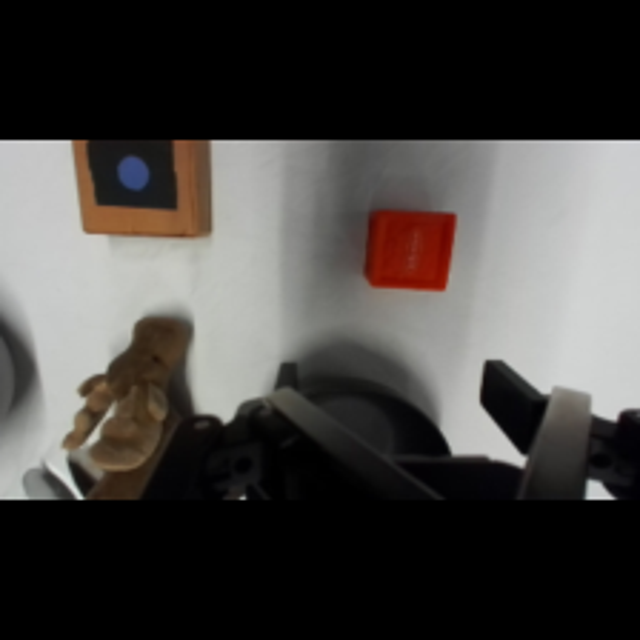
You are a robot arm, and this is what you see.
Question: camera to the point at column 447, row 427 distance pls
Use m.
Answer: 0.332 m

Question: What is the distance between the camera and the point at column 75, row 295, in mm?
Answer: 307 mm

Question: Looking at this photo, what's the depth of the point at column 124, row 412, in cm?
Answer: 24.9 cm

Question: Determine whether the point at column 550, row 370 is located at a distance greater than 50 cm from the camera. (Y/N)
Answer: N

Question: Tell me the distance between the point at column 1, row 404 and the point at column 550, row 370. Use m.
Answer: 0.485 m

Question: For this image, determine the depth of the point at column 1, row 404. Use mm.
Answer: 296 mm

